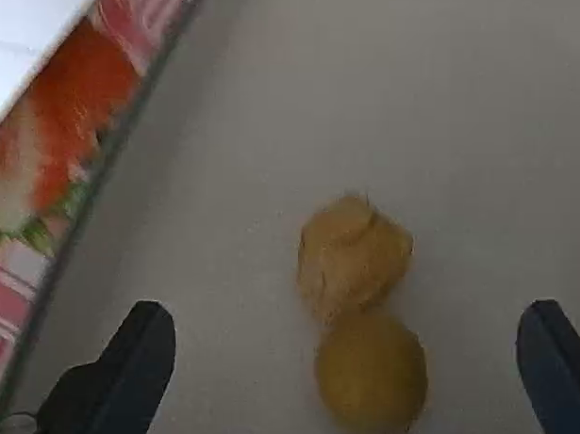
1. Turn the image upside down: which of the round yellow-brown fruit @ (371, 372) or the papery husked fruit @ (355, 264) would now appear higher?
the round yellow-brown fruit
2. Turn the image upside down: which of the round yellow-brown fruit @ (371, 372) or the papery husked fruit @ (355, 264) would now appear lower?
the papery husked fruit
